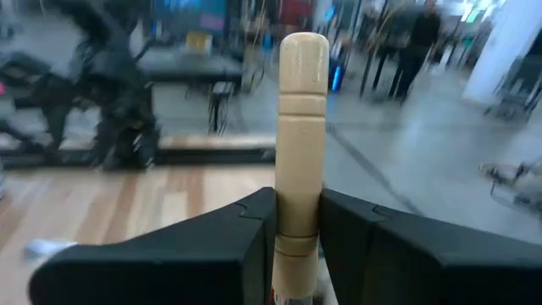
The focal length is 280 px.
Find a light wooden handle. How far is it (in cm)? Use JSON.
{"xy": [303, 68], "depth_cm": 9.0}
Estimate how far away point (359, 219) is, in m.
0.068
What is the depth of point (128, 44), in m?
0.371
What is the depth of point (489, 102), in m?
5.215
